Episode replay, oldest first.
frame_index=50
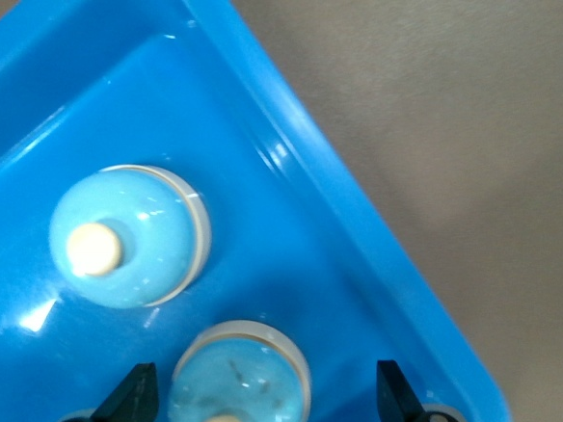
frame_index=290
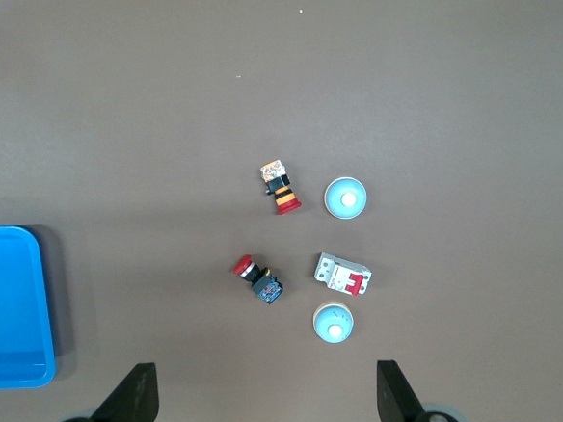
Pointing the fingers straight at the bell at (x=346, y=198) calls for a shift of 9.4 cm right and 6.4 cm up.
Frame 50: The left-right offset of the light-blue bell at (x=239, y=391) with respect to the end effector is 0.9 cm left.
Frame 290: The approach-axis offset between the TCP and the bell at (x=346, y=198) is 38.3 cm.
